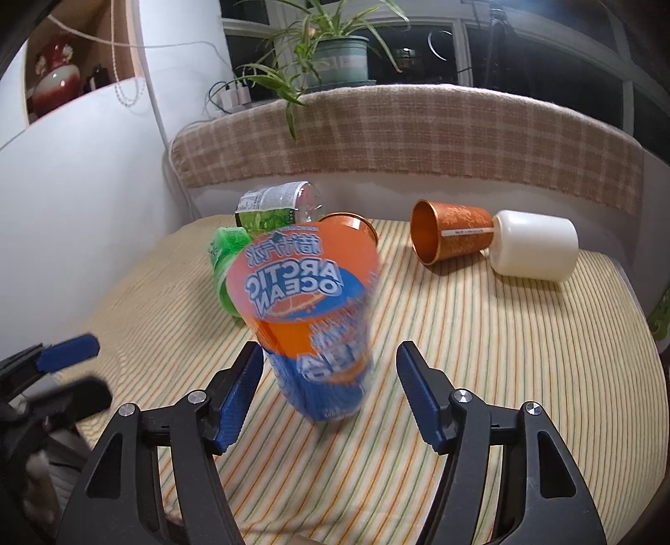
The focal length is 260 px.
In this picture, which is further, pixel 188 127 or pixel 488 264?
pixel 188 127

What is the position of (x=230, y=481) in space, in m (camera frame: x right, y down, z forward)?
(-0.073, 0.147, 0.134)

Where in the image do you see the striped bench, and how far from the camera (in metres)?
(482, 356), 0.181 metres

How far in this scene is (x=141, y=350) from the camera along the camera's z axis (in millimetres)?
239

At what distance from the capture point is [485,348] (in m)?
0.19

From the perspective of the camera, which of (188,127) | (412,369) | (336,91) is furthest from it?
(188,127)

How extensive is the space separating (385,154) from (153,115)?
0.53 meters

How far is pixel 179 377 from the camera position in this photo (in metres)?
0.21

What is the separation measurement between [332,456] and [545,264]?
26.4 centimetres

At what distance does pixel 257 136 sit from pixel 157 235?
32.7 centimetres

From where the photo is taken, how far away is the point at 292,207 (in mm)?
283

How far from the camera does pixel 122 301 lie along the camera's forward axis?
0.32 meters

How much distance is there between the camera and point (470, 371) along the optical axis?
0.573 feet

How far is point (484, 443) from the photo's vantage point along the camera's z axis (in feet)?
0.16

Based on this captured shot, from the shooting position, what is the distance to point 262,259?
3.85 inches

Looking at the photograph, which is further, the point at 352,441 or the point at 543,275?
the point at 543,275

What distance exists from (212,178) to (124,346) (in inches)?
14.97

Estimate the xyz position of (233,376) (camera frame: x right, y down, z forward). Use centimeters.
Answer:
(-3.6, 3.7, 8.7)
